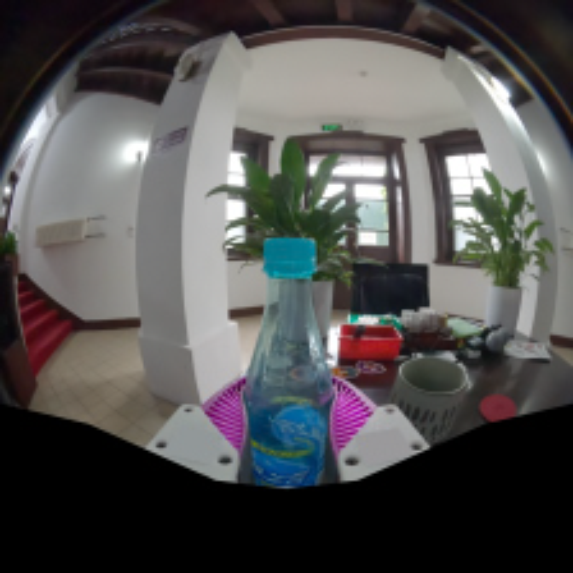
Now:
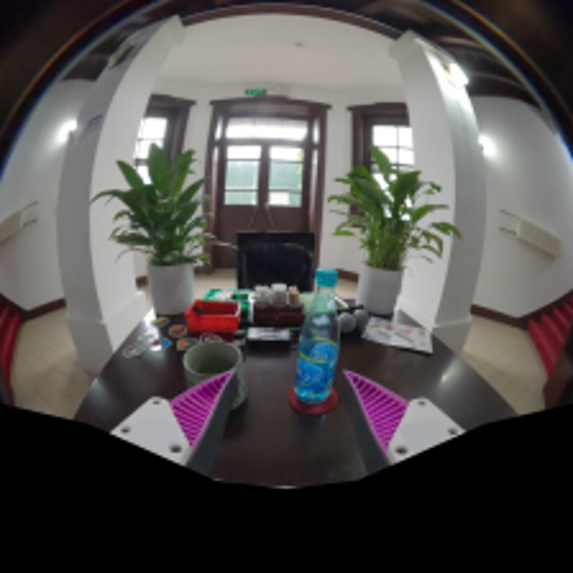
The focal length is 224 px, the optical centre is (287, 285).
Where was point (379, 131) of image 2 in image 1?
[452, 162]
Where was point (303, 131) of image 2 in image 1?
[382, 168]
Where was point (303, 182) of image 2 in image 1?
[389, 221]
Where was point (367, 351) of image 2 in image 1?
[513, 365]
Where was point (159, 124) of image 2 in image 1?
[239, 158]
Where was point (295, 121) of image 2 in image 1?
[374, 157]
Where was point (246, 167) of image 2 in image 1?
hidden
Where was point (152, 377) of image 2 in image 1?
hidden
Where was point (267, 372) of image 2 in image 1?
hidden
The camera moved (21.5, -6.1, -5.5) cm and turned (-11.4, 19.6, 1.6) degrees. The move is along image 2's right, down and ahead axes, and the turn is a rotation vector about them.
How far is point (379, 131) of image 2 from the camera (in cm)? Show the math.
Same point in image 1: (452, 162)
Lens distortion: too large to triangulate
Estimated depth ≈ 273.5 cm
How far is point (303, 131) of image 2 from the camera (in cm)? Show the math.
Same point in image 1: (382, 168)
Lens distortion: too large to triangulate
Estimated depth ≈ 313.1 cm
